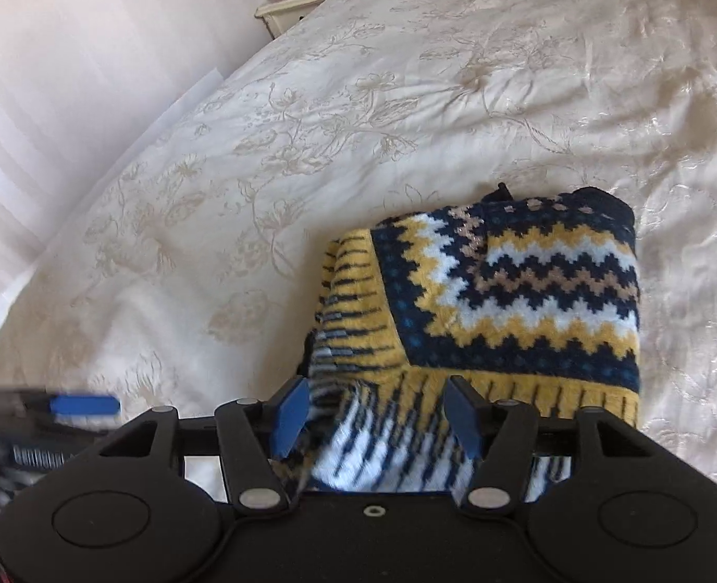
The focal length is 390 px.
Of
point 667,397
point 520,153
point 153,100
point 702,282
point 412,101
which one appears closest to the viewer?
point 667,397

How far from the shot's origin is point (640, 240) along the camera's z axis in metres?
0.235

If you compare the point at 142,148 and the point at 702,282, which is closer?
the point at 702,282

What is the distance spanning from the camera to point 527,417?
0.272ft

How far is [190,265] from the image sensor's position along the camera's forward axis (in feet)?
1.164

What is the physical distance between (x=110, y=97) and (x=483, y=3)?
45.61 inches

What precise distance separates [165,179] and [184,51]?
1.103 metres

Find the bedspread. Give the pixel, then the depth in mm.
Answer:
(424, 83), 415 mm

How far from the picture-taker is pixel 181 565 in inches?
1.53

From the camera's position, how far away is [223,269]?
343 mm

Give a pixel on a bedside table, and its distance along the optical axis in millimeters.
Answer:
[294, 5], 1213 millimeters

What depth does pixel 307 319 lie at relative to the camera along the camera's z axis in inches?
11.46

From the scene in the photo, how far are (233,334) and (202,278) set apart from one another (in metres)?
0.075

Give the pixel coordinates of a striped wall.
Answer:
(60,58)

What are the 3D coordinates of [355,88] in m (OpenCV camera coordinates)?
(-0.006, -0.263, 0.454)

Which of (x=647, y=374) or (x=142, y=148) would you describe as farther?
(x=142, y=148)

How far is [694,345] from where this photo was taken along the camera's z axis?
0.185 m

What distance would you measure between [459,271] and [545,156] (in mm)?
168

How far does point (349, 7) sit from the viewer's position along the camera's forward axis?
0.654 metres

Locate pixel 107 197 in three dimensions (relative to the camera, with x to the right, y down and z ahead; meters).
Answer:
(-0.377, -0.139, 0.479)
